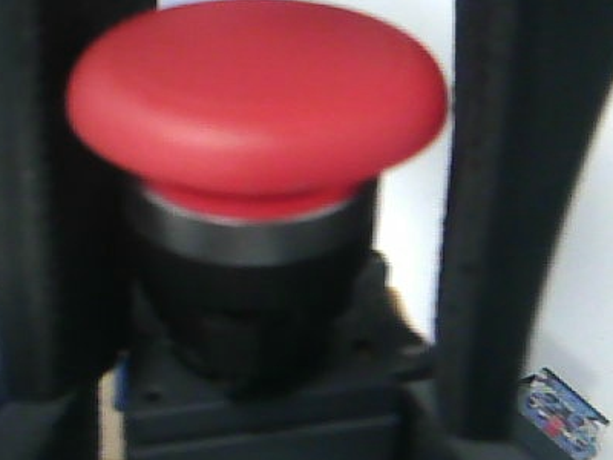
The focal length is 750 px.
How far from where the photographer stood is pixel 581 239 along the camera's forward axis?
0.393m

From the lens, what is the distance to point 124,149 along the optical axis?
0.217ft

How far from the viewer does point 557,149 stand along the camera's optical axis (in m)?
0.071

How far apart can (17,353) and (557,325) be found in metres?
0.326

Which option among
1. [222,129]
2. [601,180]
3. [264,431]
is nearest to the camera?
[222,129]

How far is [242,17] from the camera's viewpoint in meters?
0.082

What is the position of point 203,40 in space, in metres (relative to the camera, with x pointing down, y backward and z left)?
(-0.019, -0.076, 0.011)

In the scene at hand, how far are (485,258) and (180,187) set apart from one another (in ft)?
0.098

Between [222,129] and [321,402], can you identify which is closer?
[222,129]

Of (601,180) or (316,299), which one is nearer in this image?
(316,299)

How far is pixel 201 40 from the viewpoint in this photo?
76mm

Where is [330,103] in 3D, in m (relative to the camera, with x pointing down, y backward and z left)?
(-0.011, -0.068, -0.002)

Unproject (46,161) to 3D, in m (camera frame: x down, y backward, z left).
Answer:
(-0.007, -0.073, 0.026)

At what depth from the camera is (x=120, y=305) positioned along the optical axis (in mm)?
91

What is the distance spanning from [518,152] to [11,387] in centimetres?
6.0

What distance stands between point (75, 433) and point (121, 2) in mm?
54

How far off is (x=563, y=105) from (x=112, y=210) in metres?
0.049

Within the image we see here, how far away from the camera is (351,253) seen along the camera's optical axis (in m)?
0.079

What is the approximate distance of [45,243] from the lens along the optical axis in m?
0.075

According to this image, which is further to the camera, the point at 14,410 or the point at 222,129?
the point at 14,410

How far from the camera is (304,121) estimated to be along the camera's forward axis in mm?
66

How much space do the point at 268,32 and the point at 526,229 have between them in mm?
32

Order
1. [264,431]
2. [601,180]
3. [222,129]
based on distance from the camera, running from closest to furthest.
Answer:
1. [222,129]
2. [264,431]
3. [601,180]
